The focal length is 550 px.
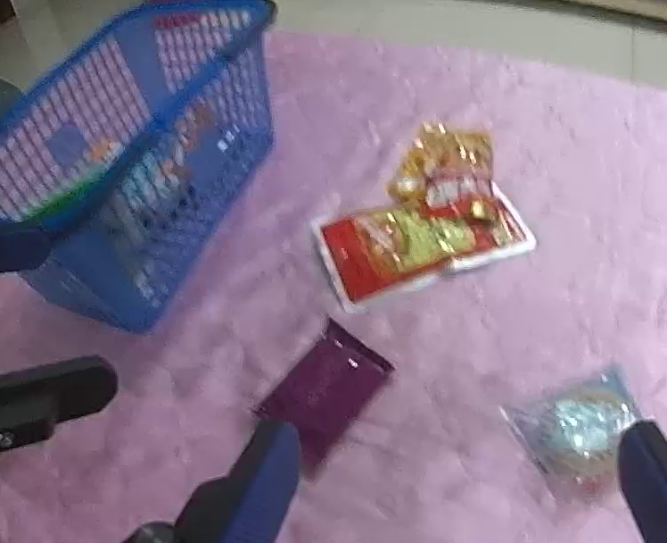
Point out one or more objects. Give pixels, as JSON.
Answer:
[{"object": "clear blue-tinted packet", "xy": [578, 425]}]

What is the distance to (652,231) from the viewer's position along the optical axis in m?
0.301

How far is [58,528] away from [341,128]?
0.331 m

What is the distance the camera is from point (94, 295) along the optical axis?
0.284 meters

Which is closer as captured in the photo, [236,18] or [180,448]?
[180,448]

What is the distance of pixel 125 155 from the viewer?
24.8cm

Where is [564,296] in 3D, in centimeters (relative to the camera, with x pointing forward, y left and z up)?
(28.5, -12.8, -1.4)

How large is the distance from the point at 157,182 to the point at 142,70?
18.2 centimetres

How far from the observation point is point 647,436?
87 mm

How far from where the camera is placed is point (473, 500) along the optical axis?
0.749 feet

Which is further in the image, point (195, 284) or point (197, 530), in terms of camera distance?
point (195, 284)

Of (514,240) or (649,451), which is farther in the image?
(514,240)

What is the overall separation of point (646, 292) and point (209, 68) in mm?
279

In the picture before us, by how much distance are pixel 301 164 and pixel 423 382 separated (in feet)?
0.621

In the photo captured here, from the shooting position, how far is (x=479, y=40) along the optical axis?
1164 mm

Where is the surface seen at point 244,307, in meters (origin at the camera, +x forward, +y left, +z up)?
(0.318, 0.052, -0.021)

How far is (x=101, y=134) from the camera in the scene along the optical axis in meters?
0.396

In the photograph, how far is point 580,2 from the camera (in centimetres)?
123.4
